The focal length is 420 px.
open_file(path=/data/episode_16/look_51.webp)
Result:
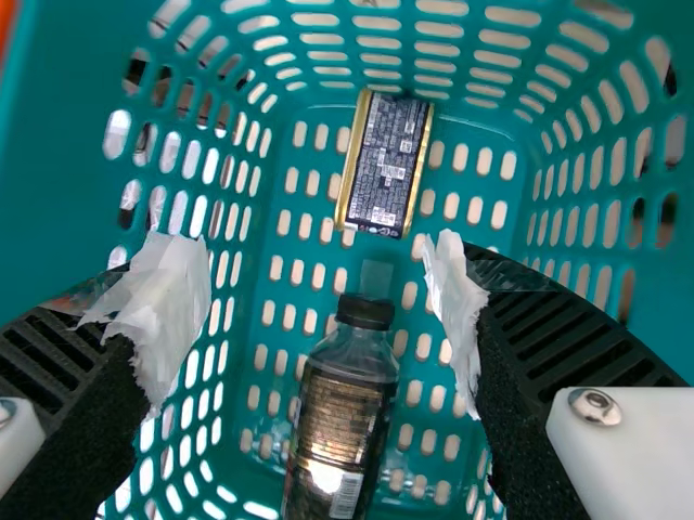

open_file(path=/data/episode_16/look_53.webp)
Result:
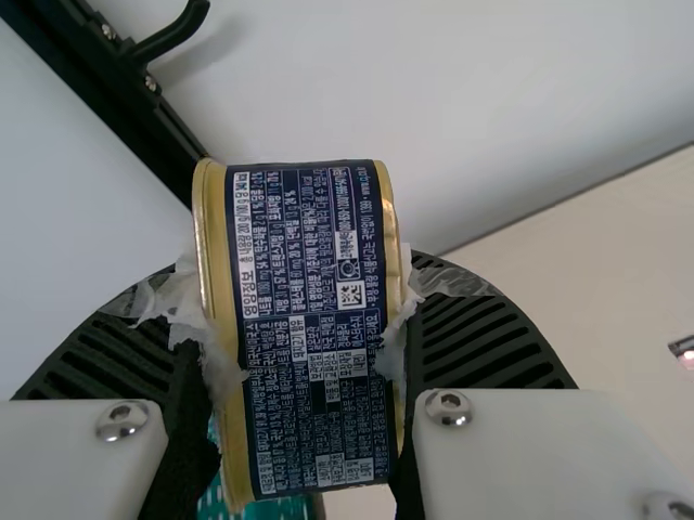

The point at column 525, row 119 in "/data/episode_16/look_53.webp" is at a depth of 18.7 inches.
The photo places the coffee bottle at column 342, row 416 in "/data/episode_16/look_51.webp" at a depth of 10.3 inches.
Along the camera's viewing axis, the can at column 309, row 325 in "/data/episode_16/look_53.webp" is 3.9 inches out.
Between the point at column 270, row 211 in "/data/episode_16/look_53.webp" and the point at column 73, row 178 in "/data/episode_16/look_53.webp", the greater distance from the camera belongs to the point at column 73, row 178 in "/data/episode_16/look_53.webp".
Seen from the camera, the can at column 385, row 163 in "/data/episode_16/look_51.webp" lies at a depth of 11.0 inches.
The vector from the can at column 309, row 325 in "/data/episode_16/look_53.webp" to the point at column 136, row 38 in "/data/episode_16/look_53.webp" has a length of 13.3 inches.
